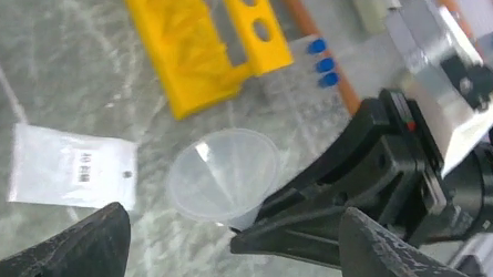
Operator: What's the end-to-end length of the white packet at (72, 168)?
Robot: End to end, the white packet at (72, 168) spans about 9.3 centimeters.
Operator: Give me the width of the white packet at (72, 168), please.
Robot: Edge to edge, the white packet at (72, 168) spans 5.6 centimeters.
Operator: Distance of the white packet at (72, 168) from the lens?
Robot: The white packet at (72, 168) appears at a camera distance of 37.1 centimeters.
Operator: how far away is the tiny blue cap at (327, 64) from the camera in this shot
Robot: The distance between the camera and the tiny blue cap at (327, 64) comes out to 45.7 centimeters.
